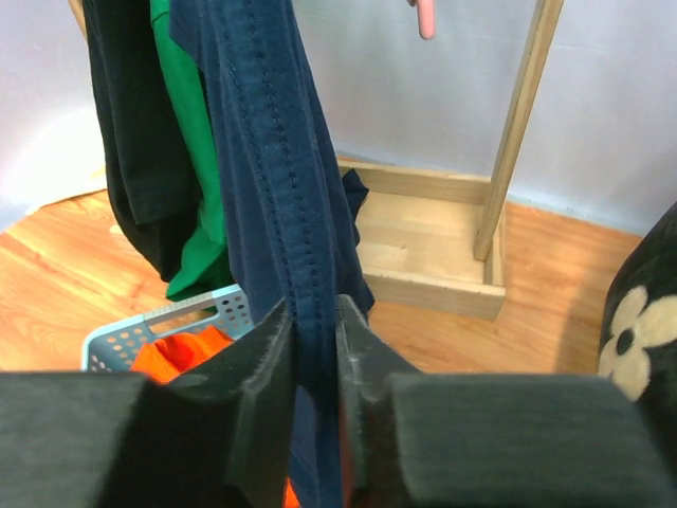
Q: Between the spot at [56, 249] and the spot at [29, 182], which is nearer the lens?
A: The closer one is the spot at [56, 249].
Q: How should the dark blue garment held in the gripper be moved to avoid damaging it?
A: It should be lifted slowly and kept clear of anything on which it could snag.
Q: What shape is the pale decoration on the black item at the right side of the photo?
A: A flower
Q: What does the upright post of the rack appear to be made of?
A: Wood
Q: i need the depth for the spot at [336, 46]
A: Its depth is about 689 millimetres.
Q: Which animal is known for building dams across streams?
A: The beaver
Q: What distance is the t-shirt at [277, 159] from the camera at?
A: Maybe 105 millimetres.
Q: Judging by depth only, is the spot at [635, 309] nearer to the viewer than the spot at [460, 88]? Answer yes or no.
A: Yes
